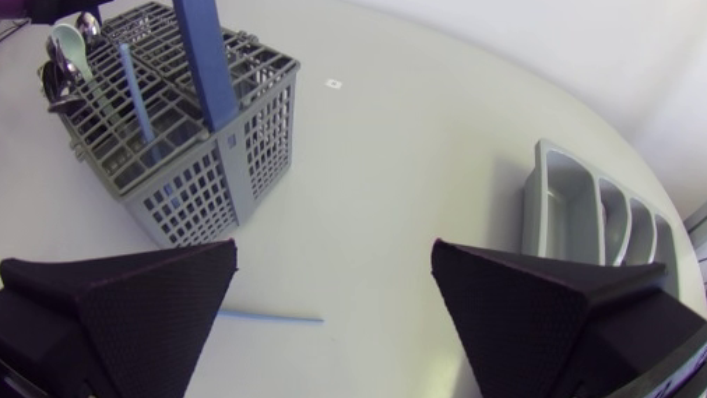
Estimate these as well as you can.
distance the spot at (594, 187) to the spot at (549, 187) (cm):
6
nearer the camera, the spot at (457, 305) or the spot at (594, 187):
spot at (457, 305)
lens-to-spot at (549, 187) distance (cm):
33
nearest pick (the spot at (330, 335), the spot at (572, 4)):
spot at (330, 335)
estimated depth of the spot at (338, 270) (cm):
25
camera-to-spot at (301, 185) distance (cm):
29
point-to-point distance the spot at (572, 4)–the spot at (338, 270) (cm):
58
